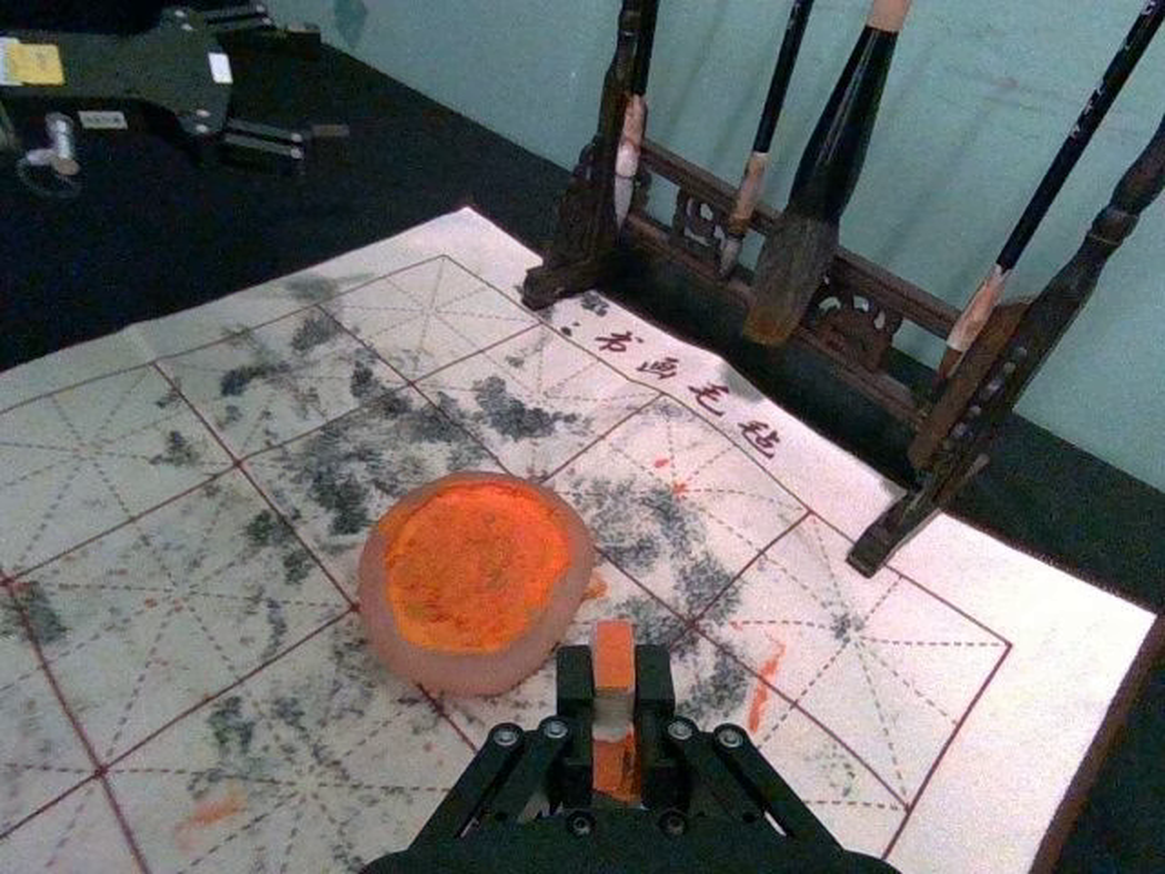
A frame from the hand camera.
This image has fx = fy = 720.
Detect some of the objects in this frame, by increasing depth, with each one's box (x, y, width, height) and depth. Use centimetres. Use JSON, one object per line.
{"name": "orange ink paste dish", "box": [359, 472, 234, 222], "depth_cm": 29.3}
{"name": "calligraphy brush", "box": [745, 0, 165, 344], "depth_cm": 31.6}
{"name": "white calligraphy felt mat", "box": [0, 209, 1154, 663], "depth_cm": 32.7}
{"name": "calligraphy brush", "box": [719, 0, 95, 277], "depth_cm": 34.0}
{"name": "dark wooden brush rack", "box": [522, 0, 565, 575], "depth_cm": 34.0}
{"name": "calligraphy brush", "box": [613, 0, 46, 228], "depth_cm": 37.7}

